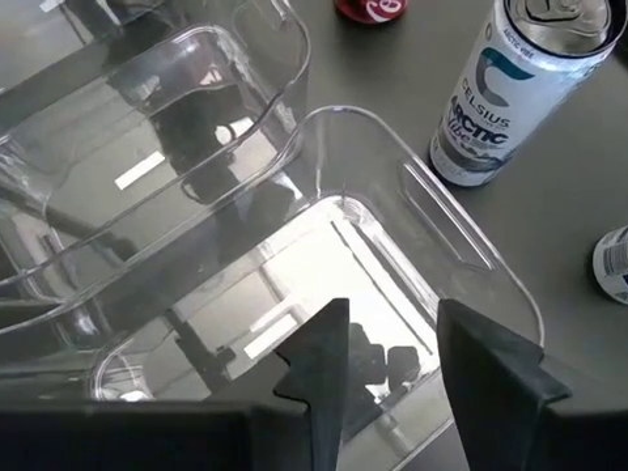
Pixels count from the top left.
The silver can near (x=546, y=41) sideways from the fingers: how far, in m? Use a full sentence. The side offset from the fingertips to the silver can near (x=546, y=41) works out to 0.071 metres to the right.
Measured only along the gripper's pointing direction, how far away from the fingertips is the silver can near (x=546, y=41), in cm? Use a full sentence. To be level with the silver can near (x=546, y=41), the gripper must still advance 10.0 centimetres.
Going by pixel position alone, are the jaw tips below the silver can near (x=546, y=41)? Yes.
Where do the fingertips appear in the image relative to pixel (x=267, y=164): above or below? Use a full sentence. In the image, the fingertips are below pixel (x=267, y=164).
